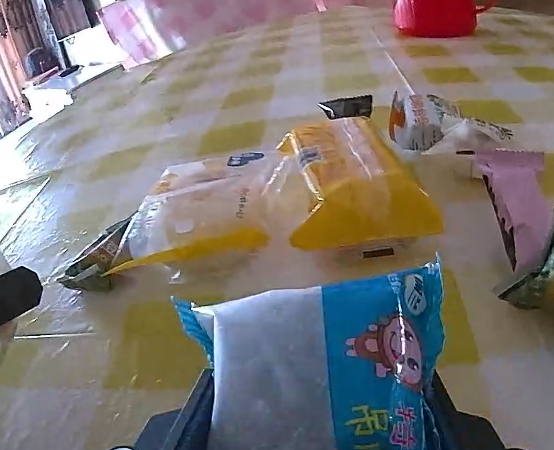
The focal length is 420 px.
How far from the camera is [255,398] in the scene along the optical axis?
0.089 metres

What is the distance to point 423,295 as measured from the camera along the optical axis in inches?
3.70

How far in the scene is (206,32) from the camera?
3.732ft

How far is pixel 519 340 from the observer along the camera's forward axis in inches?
5.90

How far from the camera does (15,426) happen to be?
16.4cm

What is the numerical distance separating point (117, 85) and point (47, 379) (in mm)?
636

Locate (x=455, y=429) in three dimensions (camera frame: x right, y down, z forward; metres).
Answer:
(0.038, 0.043, 0.076)

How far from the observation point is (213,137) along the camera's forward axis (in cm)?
38.2

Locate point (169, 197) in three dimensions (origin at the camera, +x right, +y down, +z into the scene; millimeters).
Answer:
(-57, -15, 216)

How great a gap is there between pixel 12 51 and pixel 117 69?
2527mm

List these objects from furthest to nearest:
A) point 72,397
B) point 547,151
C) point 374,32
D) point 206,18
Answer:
point 206,18, point 374,32, point 547,151, point 72,397

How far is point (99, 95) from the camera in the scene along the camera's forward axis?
681 mm

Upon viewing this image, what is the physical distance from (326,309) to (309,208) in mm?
103

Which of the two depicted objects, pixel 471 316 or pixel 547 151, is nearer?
pixel 471 316

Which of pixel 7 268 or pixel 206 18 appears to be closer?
pixel 7 268

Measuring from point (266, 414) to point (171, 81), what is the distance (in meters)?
0.612

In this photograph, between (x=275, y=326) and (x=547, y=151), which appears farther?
(x=547, y=151)

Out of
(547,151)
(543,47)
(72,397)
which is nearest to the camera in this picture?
(72,397)

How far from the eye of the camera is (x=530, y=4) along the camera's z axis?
1.005 meters

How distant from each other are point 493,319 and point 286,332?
0.115 metres

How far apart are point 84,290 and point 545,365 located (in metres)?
0.250

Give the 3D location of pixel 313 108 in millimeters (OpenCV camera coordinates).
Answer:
(34, -113, 393)

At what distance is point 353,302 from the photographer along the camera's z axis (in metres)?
0.096
